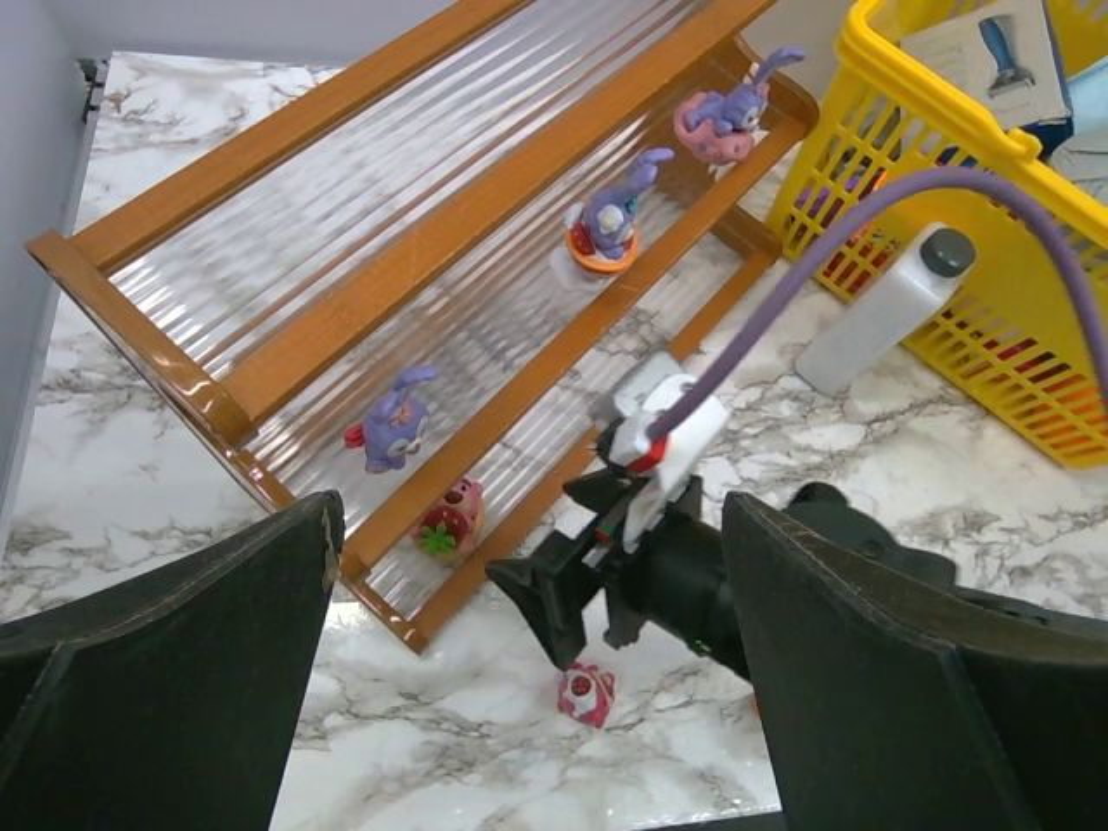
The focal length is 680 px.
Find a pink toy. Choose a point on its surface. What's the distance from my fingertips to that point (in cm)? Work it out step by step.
Where the fingertips would meet: pixel (529, 509), depth: about 14.9 cm
Pink toy: pixel (586, 691), depth: about 48.0 cm
Forward = object depth - fingertip depth = 48.0 - 14.9 = 33.1 cm
Right of the fingertips: about 2.6 cm
Down from the fingertips: about 17.1 cm
Distance = sqrt(forward^2 + right^2 + down^2) = sqrt(33.1^2 + 2.6^2 + 17.1^2) = 37.3 cm
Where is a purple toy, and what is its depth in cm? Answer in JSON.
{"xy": [395, 421], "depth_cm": 33.3}
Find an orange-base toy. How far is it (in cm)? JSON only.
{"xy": [610, 217], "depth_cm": 38.2}
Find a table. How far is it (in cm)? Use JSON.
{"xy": [103, 468], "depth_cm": 50.5}
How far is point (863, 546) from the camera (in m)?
0.232
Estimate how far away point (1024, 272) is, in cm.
51.6
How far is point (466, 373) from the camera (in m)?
0.580
